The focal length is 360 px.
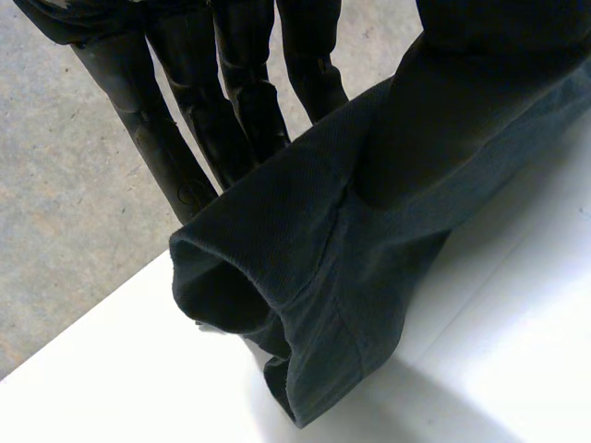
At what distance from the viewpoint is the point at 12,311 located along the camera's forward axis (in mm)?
565

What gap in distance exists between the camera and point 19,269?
0.561 m

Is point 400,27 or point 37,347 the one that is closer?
point 37,347

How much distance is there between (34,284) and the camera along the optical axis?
0.573 m

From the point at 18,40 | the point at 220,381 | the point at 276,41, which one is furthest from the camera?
the point at 276,41

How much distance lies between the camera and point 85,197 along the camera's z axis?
587 mm

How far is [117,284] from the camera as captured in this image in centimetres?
63.0

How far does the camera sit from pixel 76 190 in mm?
580

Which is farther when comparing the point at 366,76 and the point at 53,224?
the point at 366,76

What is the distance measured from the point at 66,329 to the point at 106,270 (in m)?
0.114

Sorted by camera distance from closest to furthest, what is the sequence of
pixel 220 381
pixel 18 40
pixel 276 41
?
pixel 220 381, pixel 18 40, pixel 276 41

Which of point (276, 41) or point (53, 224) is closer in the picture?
point (53, 224)

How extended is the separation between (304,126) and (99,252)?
453mm

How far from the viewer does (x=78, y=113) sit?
566mm

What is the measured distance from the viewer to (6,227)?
545 mm

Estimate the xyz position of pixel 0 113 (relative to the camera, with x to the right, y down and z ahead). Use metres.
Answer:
(-0.430, -0.161, 0.522)

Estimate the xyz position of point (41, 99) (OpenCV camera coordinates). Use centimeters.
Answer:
(-38.5, -18.9, 54.1)

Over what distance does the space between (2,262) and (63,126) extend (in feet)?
0.747

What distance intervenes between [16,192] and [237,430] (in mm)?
530

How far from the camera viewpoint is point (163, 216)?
0.650 metres

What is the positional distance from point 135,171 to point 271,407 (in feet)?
1.671

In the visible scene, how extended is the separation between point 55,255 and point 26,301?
0.084 metres

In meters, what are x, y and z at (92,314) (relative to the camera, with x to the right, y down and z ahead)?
(-0.316, 0.139, 0.558)
